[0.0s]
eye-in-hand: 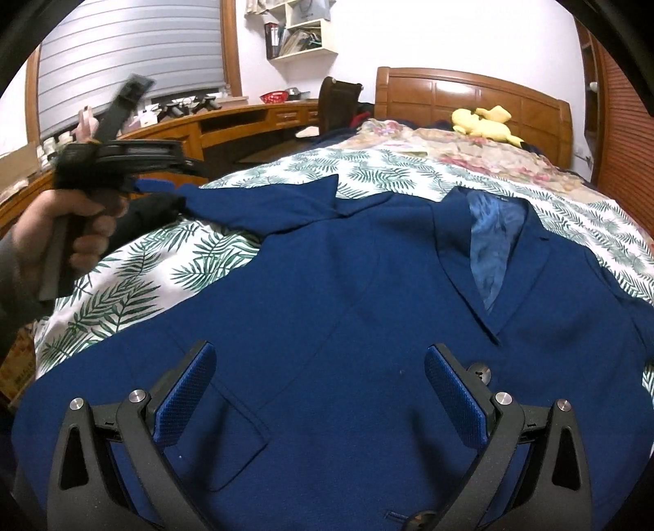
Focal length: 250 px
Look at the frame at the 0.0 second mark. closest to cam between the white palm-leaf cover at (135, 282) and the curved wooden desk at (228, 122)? the white palm-leaf cover
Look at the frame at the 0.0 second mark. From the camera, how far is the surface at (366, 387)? 136 millimeters
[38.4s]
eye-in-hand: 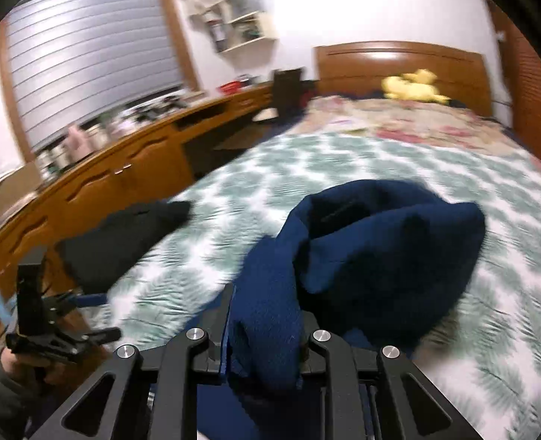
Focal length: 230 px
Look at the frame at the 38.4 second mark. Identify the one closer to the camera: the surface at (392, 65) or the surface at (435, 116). the surface at (435, 116)
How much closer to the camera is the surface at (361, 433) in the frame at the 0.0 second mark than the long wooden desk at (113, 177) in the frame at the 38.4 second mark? 813 millimeters
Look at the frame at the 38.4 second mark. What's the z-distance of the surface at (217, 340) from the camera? 76 millimeters
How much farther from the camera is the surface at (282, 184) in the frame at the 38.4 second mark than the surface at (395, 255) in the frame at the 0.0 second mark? 383 millimeters
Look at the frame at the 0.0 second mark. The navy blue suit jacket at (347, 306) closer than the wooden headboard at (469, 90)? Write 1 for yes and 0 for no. 1
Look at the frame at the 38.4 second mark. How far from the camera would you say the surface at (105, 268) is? 390 millimeters
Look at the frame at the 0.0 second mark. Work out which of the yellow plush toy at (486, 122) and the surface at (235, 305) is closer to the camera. the surface at (235, 305)
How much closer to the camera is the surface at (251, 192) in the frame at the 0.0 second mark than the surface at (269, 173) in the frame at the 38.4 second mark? 296 millimeters
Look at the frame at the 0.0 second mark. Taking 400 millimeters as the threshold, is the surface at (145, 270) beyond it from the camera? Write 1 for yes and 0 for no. 0
